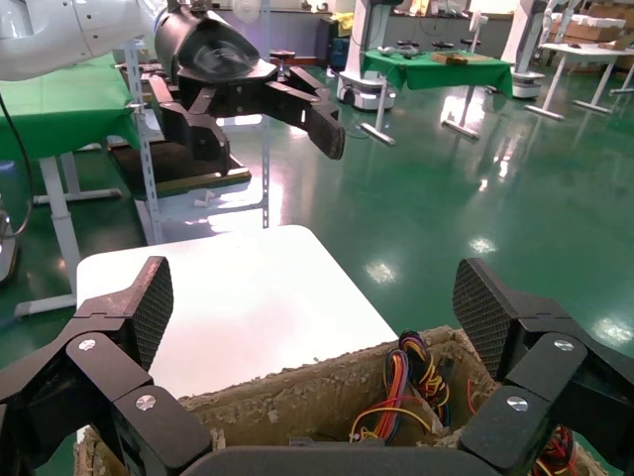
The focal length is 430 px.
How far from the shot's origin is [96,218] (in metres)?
2.187

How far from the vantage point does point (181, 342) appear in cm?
76.1

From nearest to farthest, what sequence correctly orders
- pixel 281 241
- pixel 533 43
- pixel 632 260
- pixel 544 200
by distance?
pixel 281 241
pixel 632 260
pixel 544 200
pixel 533 43

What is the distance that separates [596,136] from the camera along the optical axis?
417.1 centimetres

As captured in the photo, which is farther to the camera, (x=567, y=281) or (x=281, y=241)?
(x=567, y=281)

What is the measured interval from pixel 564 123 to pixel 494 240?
2.732 meters

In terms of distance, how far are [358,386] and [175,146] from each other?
1.867 metres

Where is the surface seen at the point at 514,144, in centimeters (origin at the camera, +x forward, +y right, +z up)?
(383.8, 168.4, 80.2)

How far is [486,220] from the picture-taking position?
8.665 feet

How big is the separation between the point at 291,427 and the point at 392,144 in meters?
3.356

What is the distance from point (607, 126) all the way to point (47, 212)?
495.6cm

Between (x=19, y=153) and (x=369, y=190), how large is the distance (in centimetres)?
204.3

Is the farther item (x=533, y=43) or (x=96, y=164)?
(x=533, y=43)

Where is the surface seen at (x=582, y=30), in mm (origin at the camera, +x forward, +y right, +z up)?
(5403, 3161, 2479)

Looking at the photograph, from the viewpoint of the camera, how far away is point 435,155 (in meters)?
3.450

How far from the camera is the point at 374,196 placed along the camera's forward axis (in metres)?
2.775

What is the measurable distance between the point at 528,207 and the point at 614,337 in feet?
3.675

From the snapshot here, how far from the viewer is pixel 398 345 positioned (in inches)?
17.47

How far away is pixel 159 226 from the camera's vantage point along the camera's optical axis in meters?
1.618

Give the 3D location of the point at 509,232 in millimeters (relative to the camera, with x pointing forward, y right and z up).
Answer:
(2550, 1093, 30)

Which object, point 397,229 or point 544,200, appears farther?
point 544,200

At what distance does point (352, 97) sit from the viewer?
13.842 ft

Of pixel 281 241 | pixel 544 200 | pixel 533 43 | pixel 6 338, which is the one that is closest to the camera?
pixel 281 241
